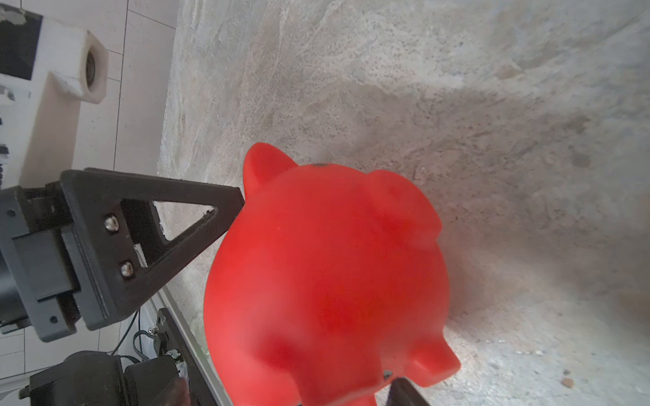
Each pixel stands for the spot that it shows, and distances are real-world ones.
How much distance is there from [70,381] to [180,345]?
4.72 inches

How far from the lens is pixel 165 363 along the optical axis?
1.130 ft

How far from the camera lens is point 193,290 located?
14.63 inches

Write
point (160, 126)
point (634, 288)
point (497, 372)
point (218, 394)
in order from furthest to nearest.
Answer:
1. point (160, 126)
2. point (218, 394)
3. point (497, 372)
4. point (634, 288)

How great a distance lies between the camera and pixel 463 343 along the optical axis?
0.521 ft

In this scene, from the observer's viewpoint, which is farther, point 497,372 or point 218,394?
point 218,394

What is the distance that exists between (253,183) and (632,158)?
14.1 cm

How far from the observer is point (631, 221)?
4.92 inches

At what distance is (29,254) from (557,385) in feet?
0.736

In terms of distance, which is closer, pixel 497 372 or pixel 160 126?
pixel 497 372

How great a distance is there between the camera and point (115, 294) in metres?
0.122

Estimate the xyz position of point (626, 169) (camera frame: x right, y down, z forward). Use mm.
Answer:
(108, -11, 127)

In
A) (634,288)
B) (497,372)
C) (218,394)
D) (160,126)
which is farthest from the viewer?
(160,126)

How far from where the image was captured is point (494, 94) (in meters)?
0.156

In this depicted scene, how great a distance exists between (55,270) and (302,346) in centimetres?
11.1

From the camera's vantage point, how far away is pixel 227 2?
325 millimetres

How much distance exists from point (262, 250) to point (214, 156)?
0.275m

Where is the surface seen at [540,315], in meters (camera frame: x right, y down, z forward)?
(0.090, 0.045, 0.140)

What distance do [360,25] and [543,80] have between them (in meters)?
0.111

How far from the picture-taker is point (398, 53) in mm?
189

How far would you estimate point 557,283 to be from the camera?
137mm

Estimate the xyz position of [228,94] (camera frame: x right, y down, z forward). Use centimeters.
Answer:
(-10.6, -10.8, 32.1)

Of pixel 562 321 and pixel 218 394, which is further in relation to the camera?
pixel 218 394
